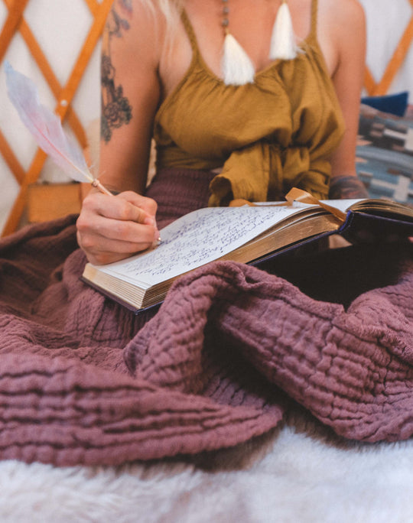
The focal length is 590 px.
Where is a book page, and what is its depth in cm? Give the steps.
Location: (197, 242)
Edge pixels: (107, 273), (312, 206)
Size in the image = √((312 - 107)² + (273 - 206)²) = 216 px
Actual size ≈ 23.3 cm
Depth = focal length · actual size / size in the image = 590 · 23.3 / 216 = 63.6 cm
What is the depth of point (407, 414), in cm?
49.9
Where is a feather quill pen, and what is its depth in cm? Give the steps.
Location: (47, 128)
Edge pixels: (4, 63), (108, 194)
Size in the image = √((108 - 4)² + (194 - 63)²) = 167 px
Actual size ≈ 21.8 cm
Depth = focal length · actual size / size in the image = 590 · 21.8 / 167 = 77.0 cm
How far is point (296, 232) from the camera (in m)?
0.584
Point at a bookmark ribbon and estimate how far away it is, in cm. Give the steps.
Location: (297, 198)
Edge pixels: (232, 199), (346, 215)
Size in the image = √((346 - 232)² + (215 - 199)²) = 115 px
Actual size ≈ 12.7 cm
Depth = focal length · actual size / size in the image = 590 · 12.7 / 115 = 65.2 cm
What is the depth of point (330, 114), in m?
0.883
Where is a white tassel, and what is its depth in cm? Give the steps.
Location: (235, 63)
Edge pixels: (227, 33), (242, 85)
Size in the image = √((242 - 227)² + (85 - 33)²) = 54 px
Actual size ≈ 8.0 cm
Depth = focal length · actual size / size in the image = 590 · 8.0 / 54 = 87.4 cm
